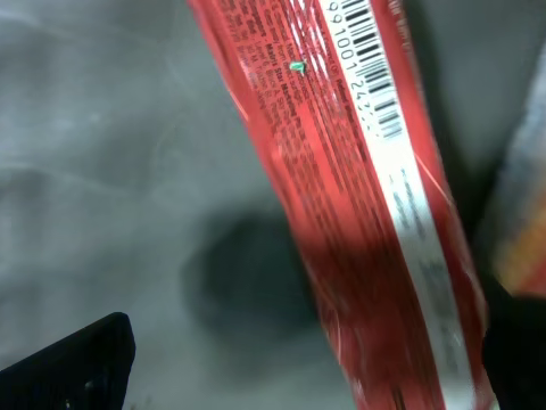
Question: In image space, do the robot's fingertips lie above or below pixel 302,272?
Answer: below

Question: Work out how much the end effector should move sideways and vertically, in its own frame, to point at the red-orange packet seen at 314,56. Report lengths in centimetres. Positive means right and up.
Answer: [0.3, 6.6]

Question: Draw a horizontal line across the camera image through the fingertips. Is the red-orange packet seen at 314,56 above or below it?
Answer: above

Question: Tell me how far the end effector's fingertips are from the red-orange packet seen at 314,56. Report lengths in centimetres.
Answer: 6.7

